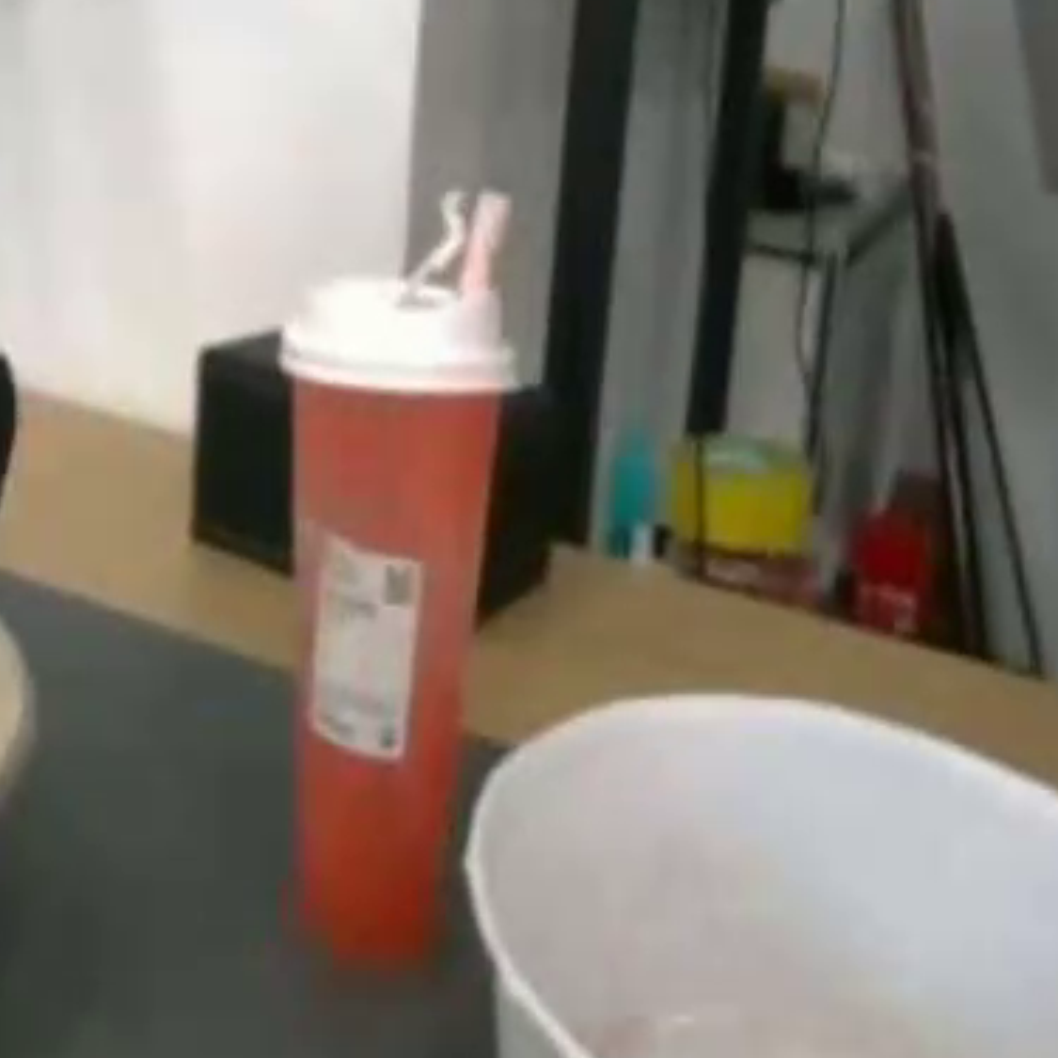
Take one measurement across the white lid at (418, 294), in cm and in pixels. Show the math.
Real span ≈ 7.1 cm
Opposite edges: (308, 294), (495, 294)
Apparent span = 495 - 308 = 187 px
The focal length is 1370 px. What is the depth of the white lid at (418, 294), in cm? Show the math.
Depth = focal length × real span / apparent span = 1370 × 7.1 / 187 = 52.0 cm
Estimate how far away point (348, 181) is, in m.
1.003
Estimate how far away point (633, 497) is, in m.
1.224
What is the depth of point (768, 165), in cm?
220.9
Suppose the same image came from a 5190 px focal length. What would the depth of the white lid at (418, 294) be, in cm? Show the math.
Depth = focal length × real span / apparent span = 5190 × 7.1 / 187 = 197.1 cm
